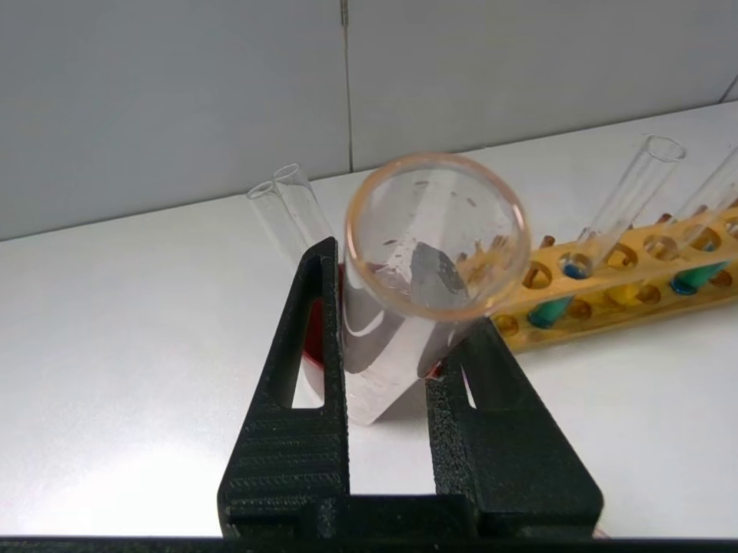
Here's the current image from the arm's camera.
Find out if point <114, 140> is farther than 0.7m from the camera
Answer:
No.
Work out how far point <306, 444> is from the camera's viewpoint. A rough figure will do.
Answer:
Around 0.08m.
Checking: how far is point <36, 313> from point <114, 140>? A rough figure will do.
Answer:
Around 0.17m.
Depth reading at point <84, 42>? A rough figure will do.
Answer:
Around 0.33m.
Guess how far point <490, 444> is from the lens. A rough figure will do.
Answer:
Around 0.08m.
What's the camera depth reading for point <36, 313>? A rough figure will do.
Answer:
Around 0.41m.
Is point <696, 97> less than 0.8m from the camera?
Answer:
Yes.
